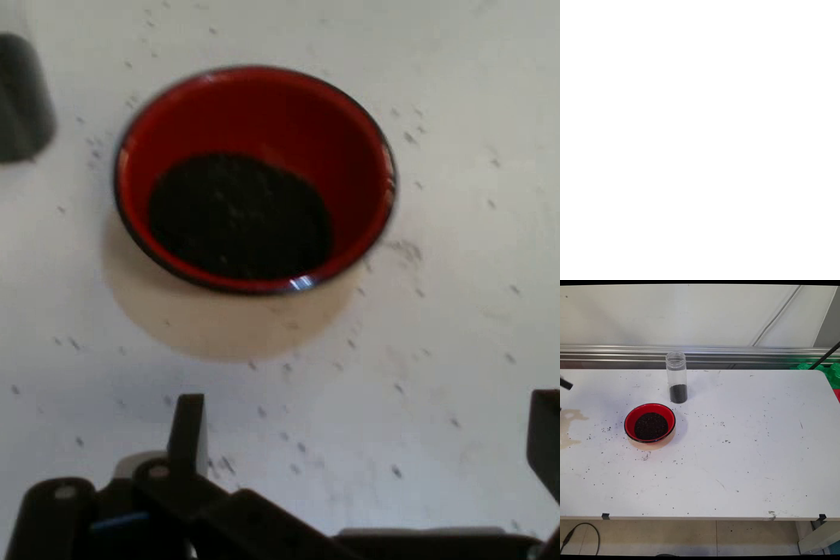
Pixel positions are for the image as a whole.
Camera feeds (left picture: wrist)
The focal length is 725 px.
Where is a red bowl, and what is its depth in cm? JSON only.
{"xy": [255, 178], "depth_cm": 44.2}
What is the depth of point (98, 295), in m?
0.425
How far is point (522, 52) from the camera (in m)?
0.521
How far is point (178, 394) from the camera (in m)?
0.393
